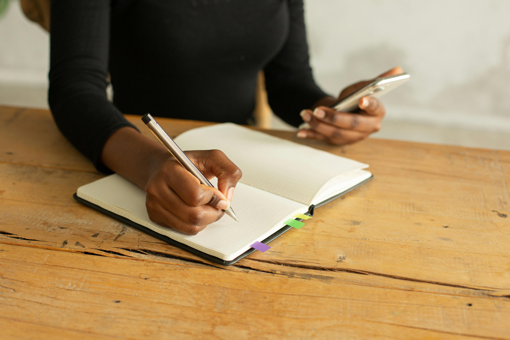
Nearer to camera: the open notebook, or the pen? pen
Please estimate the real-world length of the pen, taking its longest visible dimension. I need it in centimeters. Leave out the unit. 12.9
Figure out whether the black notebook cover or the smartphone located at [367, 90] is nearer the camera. black notebook cover
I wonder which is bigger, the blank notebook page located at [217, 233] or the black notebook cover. black notebook cover
